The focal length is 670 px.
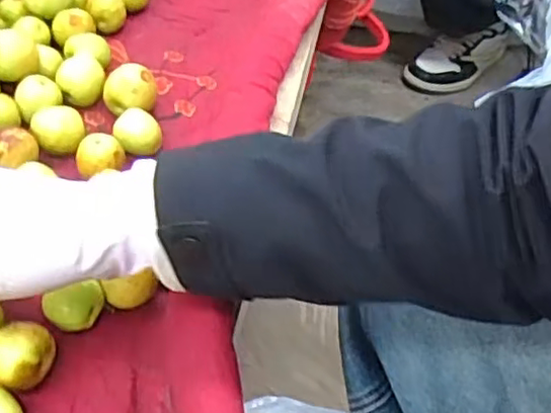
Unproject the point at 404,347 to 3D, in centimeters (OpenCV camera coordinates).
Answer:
(7.6, 8.4, 40.3)

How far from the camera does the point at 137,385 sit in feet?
1.293

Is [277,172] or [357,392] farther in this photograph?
[357,392]

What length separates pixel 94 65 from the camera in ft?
1.750

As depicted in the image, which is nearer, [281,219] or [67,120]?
[281,219]

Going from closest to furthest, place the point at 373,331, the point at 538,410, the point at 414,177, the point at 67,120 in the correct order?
1. the point at 414,177
2. the point at 538,410
3. the point at 373,331
4. the point at 67,120

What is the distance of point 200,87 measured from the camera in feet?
1.898

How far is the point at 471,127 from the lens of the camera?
12.26 inches

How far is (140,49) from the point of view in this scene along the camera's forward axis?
60.4 cm

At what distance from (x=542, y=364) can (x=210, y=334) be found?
181 millimetres

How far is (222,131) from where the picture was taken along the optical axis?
494mm

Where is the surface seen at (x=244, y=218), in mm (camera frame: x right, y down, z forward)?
(-15, 5, 313)

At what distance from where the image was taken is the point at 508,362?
1.222ft

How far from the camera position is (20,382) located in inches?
14.52

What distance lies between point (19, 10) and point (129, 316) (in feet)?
1.058

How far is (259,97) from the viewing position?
488 mm

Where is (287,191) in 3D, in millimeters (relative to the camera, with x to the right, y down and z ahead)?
(5, -7, 314)

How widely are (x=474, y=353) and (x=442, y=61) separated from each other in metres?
0.957

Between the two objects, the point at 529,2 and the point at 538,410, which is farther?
the point at 529,2

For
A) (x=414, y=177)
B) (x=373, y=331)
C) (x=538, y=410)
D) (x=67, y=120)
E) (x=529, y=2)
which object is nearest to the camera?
(x=414, y=177)

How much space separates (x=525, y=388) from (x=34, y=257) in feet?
0.871

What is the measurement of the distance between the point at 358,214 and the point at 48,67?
0.344 metres

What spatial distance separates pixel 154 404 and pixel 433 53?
1.039 metres
